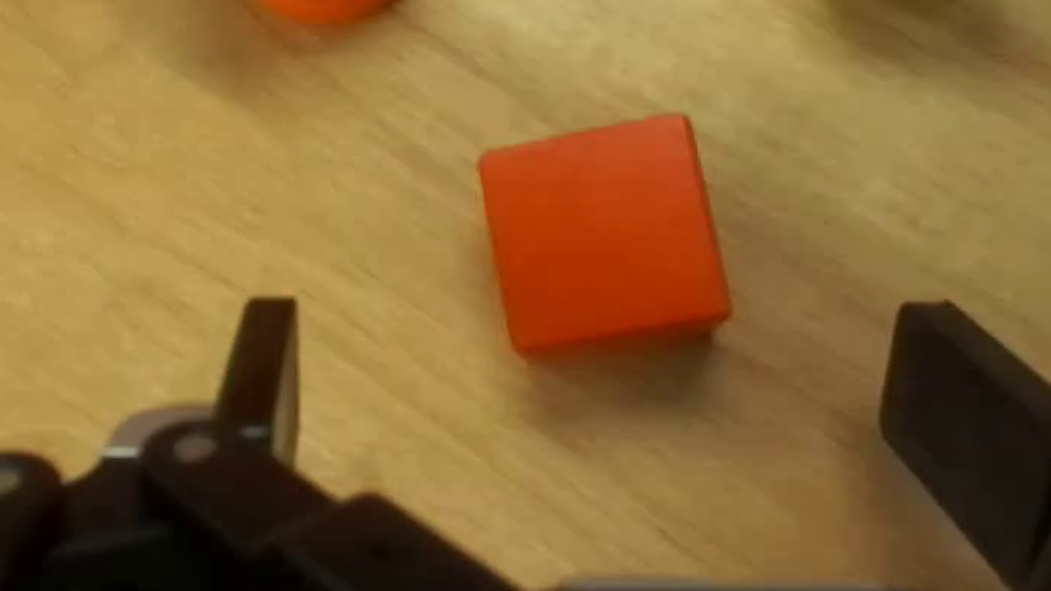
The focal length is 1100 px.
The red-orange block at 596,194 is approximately 3.2 cm in width.
